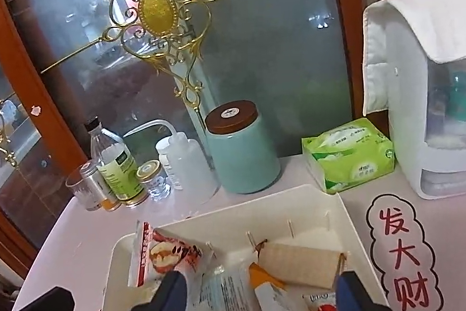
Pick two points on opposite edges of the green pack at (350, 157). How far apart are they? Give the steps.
True size ≈ 9.6 cm
Opposite edges: (340, 126), (360, 184)
Size in pixels = √((360 − 340)² + (184 − 126)²) = 61 px
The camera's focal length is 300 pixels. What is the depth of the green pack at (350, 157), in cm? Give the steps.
Distance from the camera = focal length × true size ÷ size in pixels = 300 × 9.6 ÷ 61 = 47.2 cm
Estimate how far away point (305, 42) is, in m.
0.462
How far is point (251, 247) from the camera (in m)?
0.432
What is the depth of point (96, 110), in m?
0.549
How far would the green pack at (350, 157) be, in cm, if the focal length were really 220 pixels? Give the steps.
Distance from the camera = focal length × true size ÷ size in pixels = 220 × 9.6 ÷ 61 = 34.6 cm
